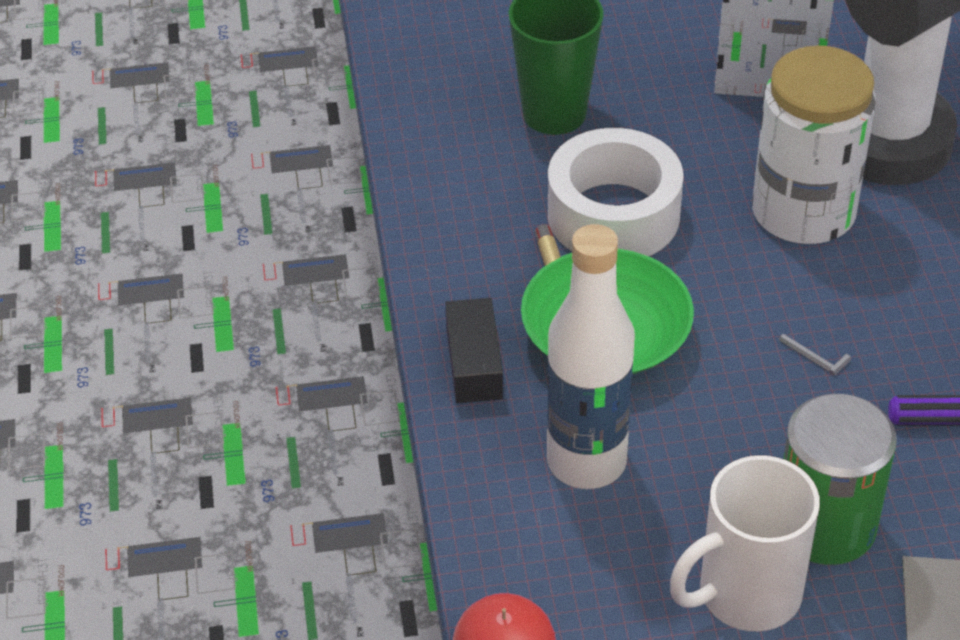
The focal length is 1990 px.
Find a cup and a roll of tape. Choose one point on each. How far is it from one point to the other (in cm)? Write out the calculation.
Cup: at (555, 64), depth: about 166.6 cm
Roll of tape: at (622, 167), depth: about 167.9 cm
Gap across the image: about 10.2 cm
Depth gap = 167.9 - 166.6 = 1.3 cm
Distance = sqrt(gap across the image^2 + depth gap^2) = sqrt(10.2^2 + 1.3^2) = 10.3 cm
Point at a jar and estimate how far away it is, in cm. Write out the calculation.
Position in the image: (813, 144)
Opposite edges: (796, 242), (828, 47)
Size in pixels = sqrt((828 - 796)^2 + (242 - 47)^2) = 198 px
Actual size: about 16.2 cm
Depth = focal length * actual size / size in pixels = 1990 * 16.2 / 198 = 162.8 cm
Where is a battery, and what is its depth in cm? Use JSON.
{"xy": [546, 244], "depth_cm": 162.7}
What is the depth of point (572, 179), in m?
1.660
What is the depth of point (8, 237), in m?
2.590
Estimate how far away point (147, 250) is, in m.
2.570
